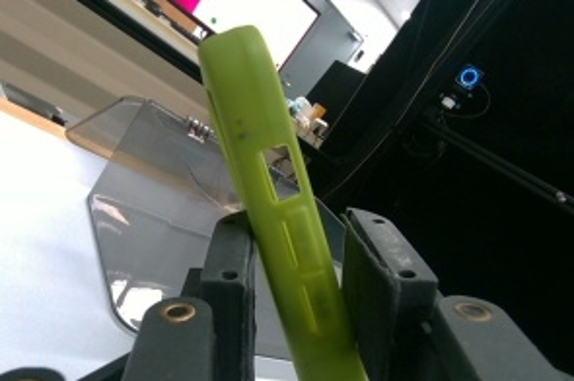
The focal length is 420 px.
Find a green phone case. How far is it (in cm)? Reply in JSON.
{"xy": [250, 115], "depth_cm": 11.1}
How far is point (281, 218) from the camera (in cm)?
9.3
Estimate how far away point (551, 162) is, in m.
1.236
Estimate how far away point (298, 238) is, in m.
0.093
